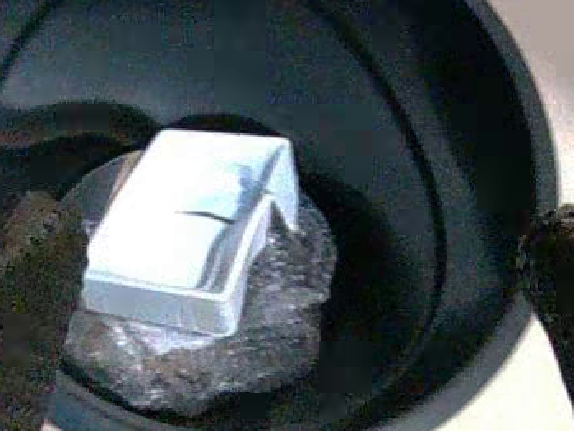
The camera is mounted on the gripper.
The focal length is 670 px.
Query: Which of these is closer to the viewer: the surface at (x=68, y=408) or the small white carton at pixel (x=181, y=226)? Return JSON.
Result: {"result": "surface at (x=68, y=408)"}
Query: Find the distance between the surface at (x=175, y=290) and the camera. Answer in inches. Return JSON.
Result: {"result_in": 14.8}
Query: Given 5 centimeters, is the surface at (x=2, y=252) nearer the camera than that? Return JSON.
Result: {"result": false}
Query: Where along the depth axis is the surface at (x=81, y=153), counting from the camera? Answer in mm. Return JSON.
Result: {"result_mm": 400}
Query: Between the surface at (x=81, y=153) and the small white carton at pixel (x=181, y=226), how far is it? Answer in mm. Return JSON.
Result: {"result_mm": 76}
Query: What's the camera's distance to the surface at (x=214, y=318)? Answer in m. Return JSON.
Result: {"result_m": 0.372}
